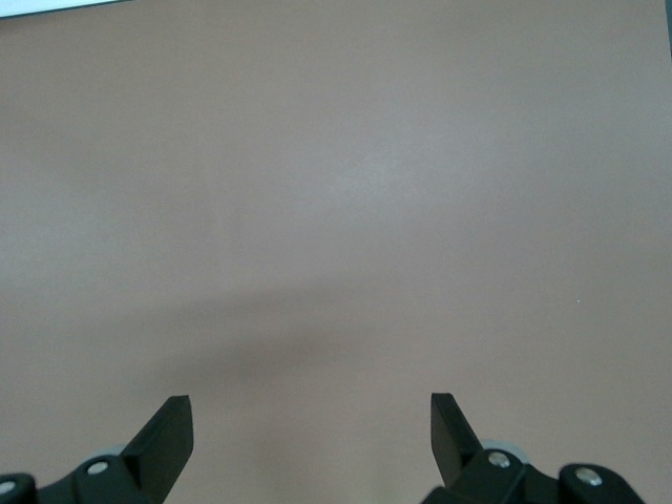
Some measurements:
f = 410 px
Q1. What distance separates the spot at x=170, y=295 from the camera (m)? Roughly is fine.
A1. The camera is 0.67 m from the spot at x=170, y=295.

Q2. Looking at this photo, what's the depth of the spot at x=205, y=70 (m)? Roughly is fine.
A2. Roughly 0.63 m.

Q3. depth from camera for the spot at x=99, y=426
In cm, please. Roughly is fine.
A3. It's about 68 cm away.

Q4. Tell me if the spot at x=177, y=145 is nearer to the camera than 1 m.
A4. Yep.

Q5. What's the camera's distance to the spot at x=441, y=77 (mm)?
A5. Estimated at 636 mm.

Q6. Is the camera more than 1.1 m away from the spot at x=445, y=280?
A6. Nope.

